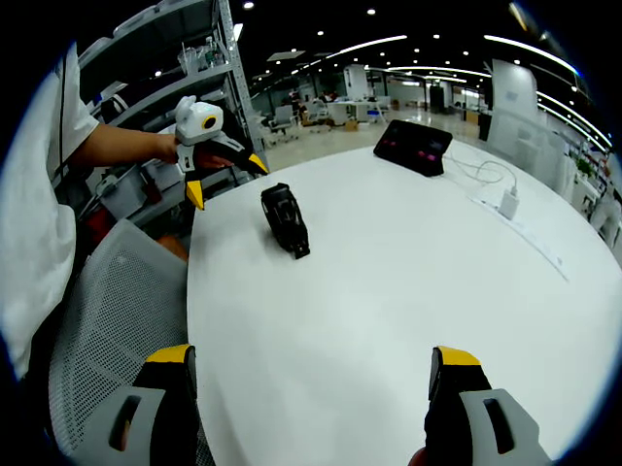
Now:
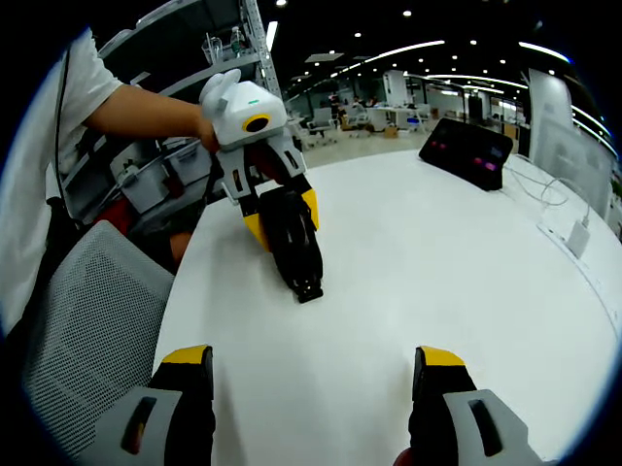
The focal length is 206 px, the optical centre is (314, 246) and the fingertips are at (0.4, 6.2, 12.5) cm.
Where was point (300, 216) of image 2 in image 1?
[292, 203]
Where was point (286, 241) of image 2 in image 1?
[285, 219]
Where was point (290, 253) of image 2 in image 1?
[288, 231]
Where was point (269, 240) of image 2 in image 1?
[273, 223]
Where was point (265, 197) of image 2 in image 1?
[265, 193]
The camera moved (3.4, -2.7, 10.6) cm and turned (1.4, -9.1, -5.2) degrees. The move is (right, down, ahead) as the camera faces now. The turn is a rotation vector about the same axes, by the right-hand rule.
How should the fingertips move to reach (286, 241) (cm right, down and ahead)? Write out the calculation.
In image 1: (285, 219)
Lens distortion: small
With the camera's turn undone = (285, 219) rotated by (-1.4, 9.1, 5.2) degrees = (320, 223)
Disparity in x = 320 - 286 = 34 px
Pixels from centre = 320 - 314 = 6 px
Depth = (focal length * move right - pixels from centre * move ahead) / disparity = (206 * 3.4 - 6 * 10.6) / 34 = (700.4 - 63.6) / 34 = 636.8 / 34 = 18.7 cm
Right of the camera = (x - centre x) * depth / focal length = (286 - 314) * 18.7 / 206 = -2.5 cm
Down from the camera = (y - centre y) * depth / focal length = (241 - 246) * 18.7 / 206 = -0.5 cm
From the fingertips = (right, down, depth) - fingertips = (-2.5, -0.5, 18.7) - (0.4, 6.2, 12.5) = (-2.9, -6.7, 6.2) cm
Would closing now pinch that exact spot? no
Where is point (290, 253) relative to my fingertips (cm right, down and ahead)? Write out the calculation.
In image 1: (288, 231)
Lens distortion: small
With the camera's turn undone = (288, 231) rotated by (-1.4, 9.1, 5.2) degrees = (322, 235)
Disparity in x = 322 - 290 = 32 px
Pixels from centre = 322 - 314 = 8 px
Depth = (focal length * move right - pixels from centre * move ahead) / disparity = (206 * 3.4 - 8 * 10.6) / 32 = (700.4 - 84.8) / 32 = 615.6 / 32 = 19.2 cm
Right of the camera = (x - centre x) * depth / focal length = (290 - 314) * 19.2 / 206 = -2.2 cm
Down from the camera = (y - centre y) * depth / focal length = (253 - 246) * 19.2 / 206 = 0.7 cm
From the fingertips = (right, down, depth) - fingertips = (-2.2, 0.7, 19.2) - (0.4, 6.2, 12.5) = (-2.6, -5.5, 6.7) cm
Would closing now pinch that exact spot? no
